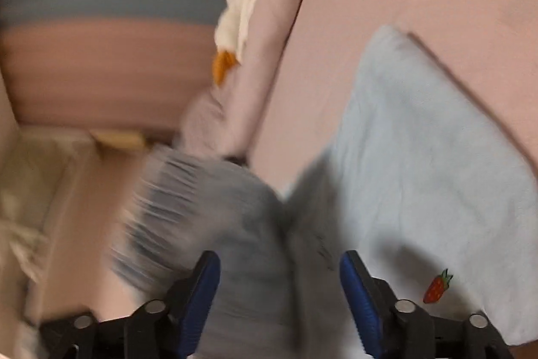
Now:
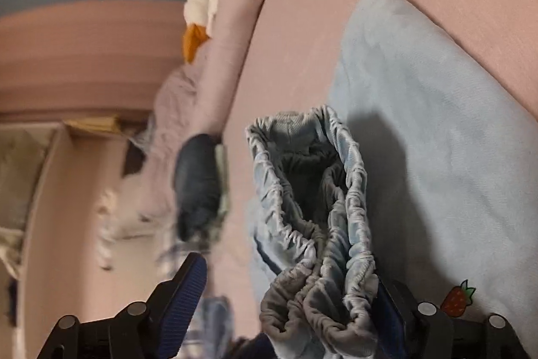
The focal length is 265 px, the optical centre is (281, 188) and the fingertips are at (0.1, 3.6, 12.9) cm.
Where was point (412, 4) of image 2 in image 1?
[412, 39]
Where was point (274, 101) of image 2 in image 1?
[299, 124]
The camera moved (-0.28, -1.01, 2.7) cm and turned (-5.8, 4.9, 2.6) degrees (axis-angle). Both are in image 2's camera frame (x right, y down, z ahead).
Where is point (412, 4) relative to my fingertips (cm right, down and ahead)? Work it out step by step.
Match in image 1: (412, 39)
Lens distortion: too large to triangulate
Depth by eye ≈ 11.7 cm
Right of the camera ≈ 7.9 cm
Down from the camera ≈ -11.2 cm
Offset = (right, down, depth) - fingertips = (7.9, -11.2, 11.7) - (0.1, 3.6, 12.9) = (7.8, -14.8, -1.2) cm
If I closed now, would that point be between the fingertips? no
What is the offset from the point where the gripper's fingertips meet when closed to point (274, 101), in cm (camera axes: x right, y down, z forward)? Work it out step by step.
Match in image 1: (299, 124)
Lens distortion: small
Corrected for the turn = (299, 124) rotated by (5.8, -4.9, -2.6) degrees = (273, 95)
Shift in y = 95 - 101 = -6 px, too small to triangulate
Depth by eye ≈ 34.8 cm
Right of the camera ≈ -1.0 cm
Down from the camera ≈ -11.8 cm
Offset = (right, down, depth) - fingertips = (-1.0, -11.8, 34.8) - (0.1, 3.6, 12.9) = (-1.1, -15.4, 21.9) cm
If I closed now, would that point be between the fingertips? no
